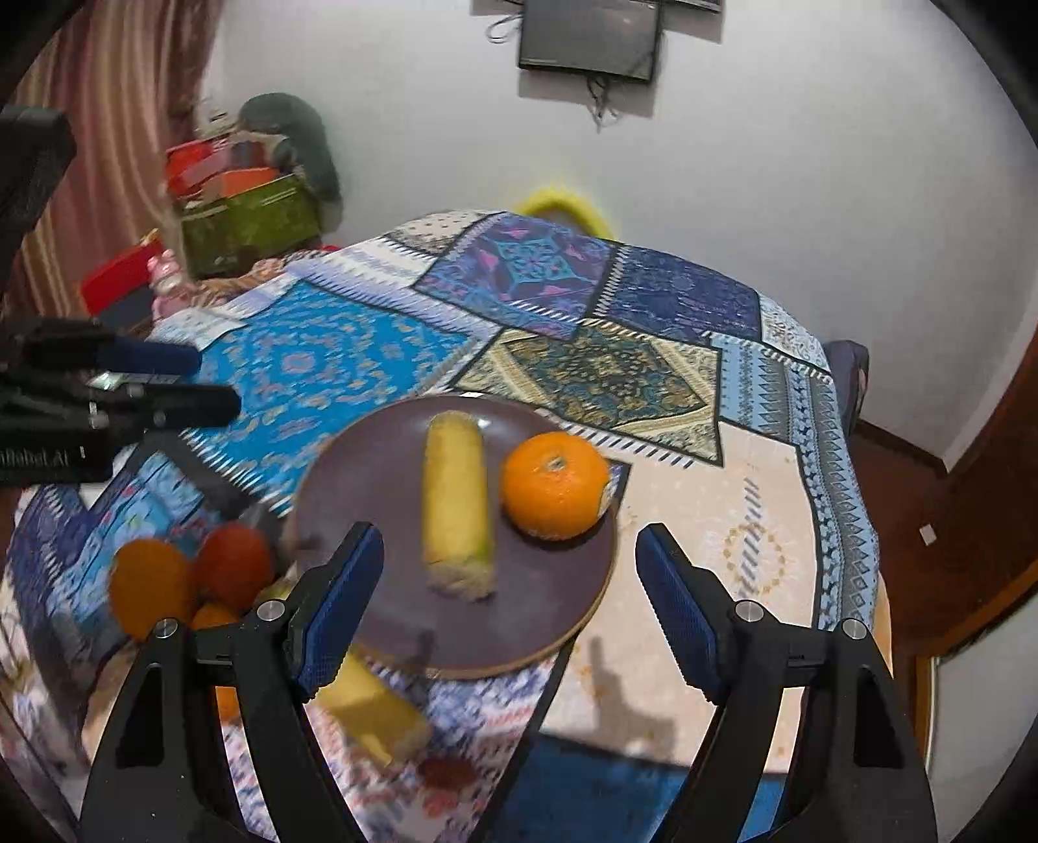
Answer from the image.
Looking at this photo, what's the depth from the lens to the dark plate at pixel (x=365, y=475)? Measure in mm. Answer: The dark plate at pixel (x=365, y=475) lies at roughly 252 mm from the camera.
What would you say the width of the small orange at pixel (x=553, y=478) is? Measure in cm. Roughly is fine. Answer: The real-world width of the small orange at pixel (x=553, y=478) is close to 6 cm.
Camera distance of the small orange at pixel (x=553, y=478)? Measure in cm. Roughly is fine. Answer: The camera is separated from the small orange at pixel (x=553, y=478) by 21 cm.
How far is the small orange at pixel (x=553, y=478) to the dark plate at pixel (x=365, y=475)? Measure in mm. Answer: Taking depth into account, the small orange at pixel (x=553, y=478) and the dark plate at pixel (x=365, y=475) are 124 mm apart.
